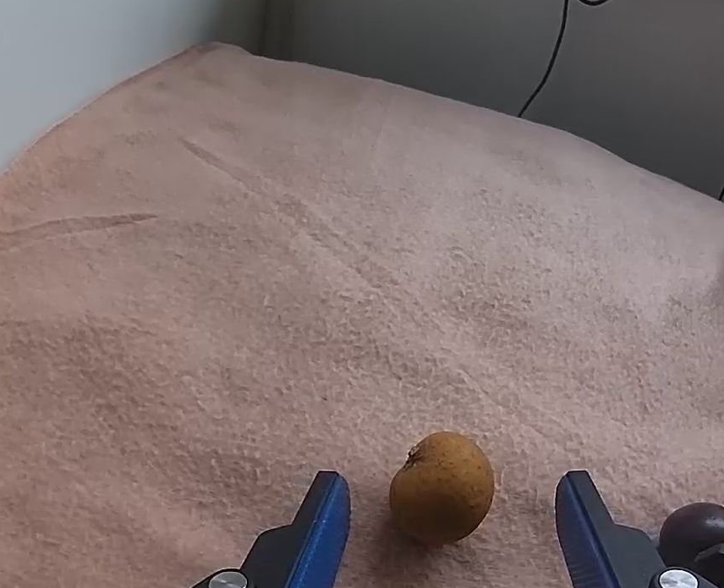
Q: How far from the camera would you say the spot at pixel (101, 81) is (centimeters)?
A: Estimated at 26cm.
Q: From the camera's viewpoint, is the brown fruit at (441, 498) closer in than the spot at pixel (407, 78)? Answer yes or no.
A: Yes.
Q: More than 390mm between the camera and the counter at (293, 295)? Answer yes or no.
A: No.
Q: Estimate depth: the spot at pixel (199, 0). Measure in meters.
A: 0.33m.
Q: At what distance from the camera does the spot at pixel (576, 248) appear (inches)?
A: Approximately 9in.
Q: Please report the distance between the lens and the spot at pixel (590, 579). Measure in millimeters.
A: 78mm or so.
